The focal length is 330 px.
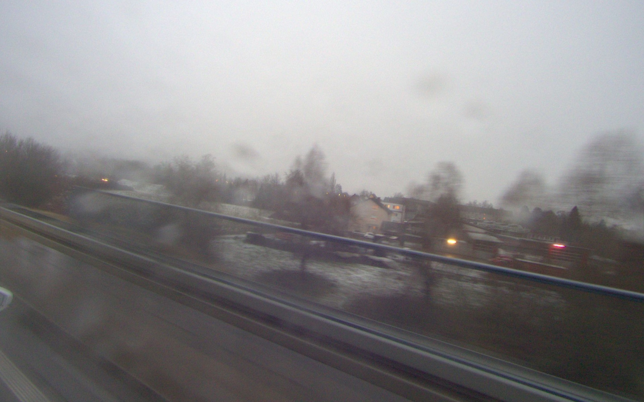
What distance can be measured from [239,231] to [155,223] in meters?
1.93

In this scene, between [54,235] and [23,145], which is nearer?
[54,235]

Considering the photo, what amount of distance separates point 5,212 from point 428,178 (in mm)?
33003

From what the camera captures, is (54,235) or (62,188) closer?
(54,235)

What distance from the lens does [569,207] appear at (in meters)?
20.8

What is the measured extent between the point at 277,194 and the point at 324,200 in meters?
5.85

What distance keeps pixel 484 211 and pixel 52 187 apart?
41385 millimetres

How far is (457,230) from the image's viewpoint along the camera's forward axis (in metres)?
14.6

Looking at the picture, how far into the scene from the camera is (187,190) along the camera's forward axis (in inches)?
934

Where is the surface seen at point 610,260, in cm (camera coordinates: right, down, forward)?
(1459, 248, 1685)

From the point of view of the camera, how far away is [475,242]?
13770 mm

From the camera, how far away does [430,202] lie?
33.7 metres

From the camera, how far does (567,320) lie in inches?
815

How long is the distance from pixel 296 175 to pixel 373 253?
37674 mm

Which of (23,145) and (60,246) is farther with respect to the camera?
(23,145)

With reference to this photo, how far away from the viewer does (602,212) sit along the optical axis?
57.6ft

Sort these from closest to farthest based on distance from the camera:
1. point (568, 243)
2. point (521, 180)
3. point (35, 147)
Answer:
1. point (568, 243)
2. point (521, 180)
3. point (35, 147)

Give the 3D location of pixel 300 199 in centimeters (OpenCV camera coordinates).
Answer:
(-264, -116, 3751)

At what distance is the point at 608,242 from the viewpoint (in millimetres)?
18894

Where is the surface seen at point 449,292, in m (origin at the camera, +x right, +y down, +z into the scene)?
(5.84, 3.67, 15.33)

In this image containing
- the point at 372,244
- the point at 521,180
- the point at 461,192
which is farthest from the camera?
the point at 461,192

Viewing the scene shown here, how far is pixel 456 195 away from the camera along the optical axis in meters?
32.7

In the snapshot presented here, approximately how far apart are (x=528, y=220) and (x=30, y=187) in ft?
164
